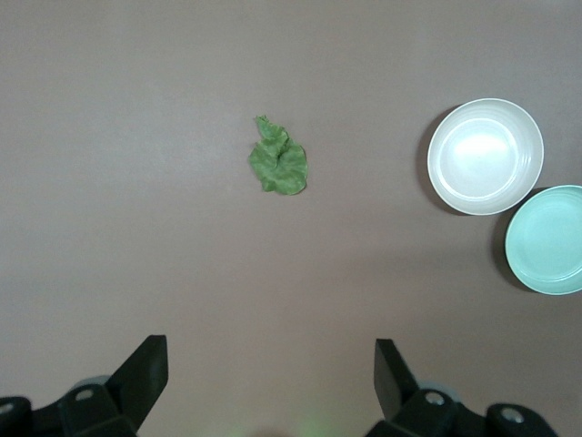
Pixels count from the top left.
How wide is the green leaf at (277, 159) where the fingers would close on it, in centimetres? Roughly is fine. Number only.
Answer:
10
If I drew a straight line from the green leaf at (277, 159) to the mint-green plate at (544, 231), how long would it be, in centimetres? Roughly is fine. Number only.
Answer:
50
